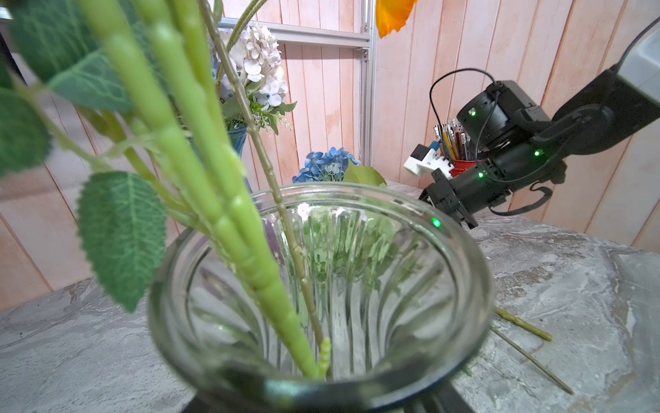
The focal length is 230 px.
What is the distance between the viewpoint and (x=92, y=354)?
28.1 cm

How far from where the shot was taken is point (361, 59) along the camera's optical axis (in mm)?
702

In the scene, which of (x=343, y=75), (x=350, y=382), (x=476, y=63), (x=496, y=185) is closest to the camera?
(x=350, y=382)

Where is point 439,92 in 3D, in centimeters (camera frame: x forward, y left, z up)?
(59.2, -29.5, 28.5)

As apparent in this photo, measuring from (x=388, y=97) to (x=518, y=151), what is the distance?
49.0 centimetres

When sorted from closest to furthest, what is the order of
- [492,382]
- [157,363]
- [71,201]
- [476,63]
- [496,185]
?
[492,382] → [157,363] → [496,185] → [71,201] → [476,63]

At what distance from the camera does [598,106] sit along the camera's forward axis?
220mm

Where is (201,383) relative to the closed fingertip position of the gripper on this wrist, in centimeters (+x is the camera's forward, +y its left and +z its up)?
(-4.6, 2.6, 1.6)

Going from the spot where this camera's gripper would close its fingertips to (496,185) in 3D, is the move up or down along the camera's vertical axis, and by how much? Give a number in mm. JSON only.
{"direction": "up", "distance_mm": 82}

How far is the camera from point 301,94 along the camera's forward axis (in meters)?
0.616

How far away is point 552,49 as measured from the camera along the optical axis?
0.425m

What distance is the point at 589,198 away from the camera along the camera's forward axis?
0.436 meters

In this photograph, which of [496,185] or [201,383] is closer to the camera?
[201,383]

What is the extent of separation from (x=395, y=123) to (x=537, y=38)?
0.332m

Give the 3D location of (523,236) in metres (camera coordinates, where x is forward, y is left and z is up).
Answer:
(0.430, -0.370, -0.044)

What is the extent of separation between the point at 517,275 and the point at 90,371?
1.883 feet

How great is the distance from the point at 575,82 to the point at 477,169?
30.7 cm

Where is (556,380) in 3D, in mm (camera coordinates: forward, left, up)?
(225, -227, -154)

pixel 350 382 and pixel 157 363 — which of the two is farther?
pixel 157 363

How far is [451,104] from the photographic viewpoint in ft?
1.903

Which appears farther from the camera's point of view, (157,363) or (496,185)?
(496,185)

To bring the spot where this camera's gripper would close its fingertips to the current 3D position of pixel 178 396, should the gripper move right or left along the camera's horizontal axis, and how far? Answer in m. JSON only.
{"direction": "left", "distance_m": 0.149}

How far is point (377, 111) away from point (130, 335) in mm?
755

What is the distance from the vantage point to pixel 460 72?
0.547 m

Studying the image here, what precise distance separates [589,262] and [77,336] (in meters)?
0.755

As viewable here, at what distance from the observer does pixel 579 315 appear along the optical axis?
0.288m

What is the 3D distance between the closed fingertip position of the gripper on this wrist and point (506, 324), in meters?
0.302
